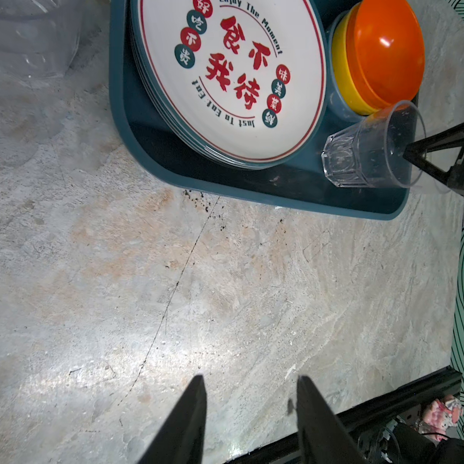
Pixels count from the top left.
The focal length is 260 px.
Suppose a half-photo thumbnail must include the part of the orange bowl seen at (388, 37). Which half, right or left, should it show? right
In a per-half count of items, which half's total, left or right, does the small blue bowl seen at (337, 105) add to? right
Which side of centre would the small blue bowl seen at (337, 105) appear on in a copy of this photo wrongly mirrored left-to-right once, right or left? left
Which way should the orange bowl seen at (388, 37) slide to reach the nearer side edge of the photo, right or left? right
